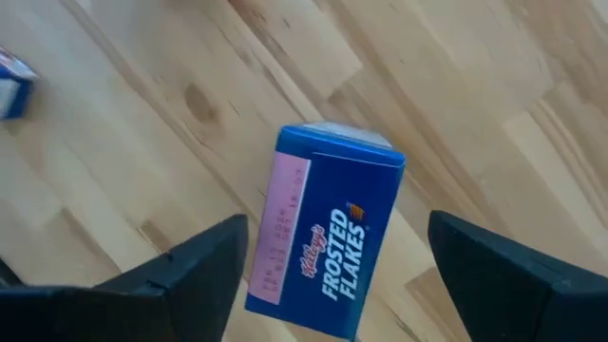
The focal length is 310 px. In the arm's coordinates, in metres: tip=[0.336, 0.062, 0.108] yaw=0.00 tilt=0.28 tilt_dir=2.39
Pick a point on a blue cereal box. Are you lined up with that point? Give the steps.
Blue cereal box: pixel (338, 165)
Spot straight below the gripper: (339, 223)
Offset right in the image ≈ 0.000 m
Offset up in the image ≈ 0.021 m
Image right, in the arm's axes = (cos(yaw), sin(yaw)) = (cos(0.00), sin(0.00)) = (1.000, 0.000)
Image up, in the arm's axes = (-sin(yaw), cos(yaw)) = (0.000, 1.000)
Move = offset right * image right + offset up * image up = 0.000 * (1.000, 0.000) + 0.021 * (0.000, 1.000) = (0.000, 0.021) m
Target = tip + move = (0.336, 0.062) + (0.000, 0.021) = (0.336, 0.083) m
Distance to move = sqrt(0.000^2 + 0.021^2) = 0.021 m
Lined up (within 0.02 m)? 0.021 >= 0.02, so no
